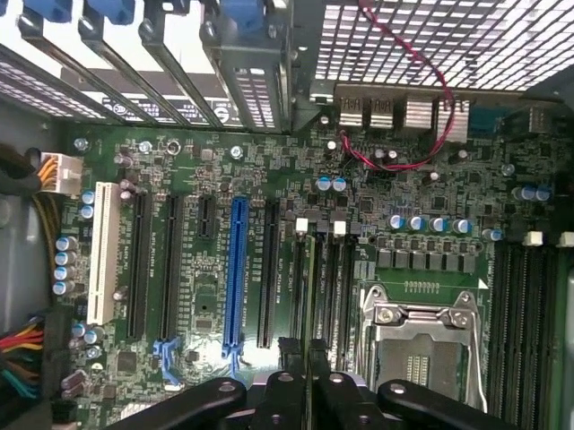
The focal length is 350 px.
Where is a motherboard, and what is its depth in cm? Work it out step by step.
Pixel: (228, 244)
Endpoints: (59, 277), (560, 275)
Span in the image = sqrt((560 - 59)^2 + (277 - 275)^2) = 501 px
Real span: about 30.8 cm
Distance = focal length * real span / span in the image = 350 * 30.8 / 501 = 21.5 cm
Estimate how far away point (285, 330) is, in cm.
22.0
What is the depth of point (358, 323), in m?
0.219
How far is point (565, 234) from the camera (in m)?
0.203
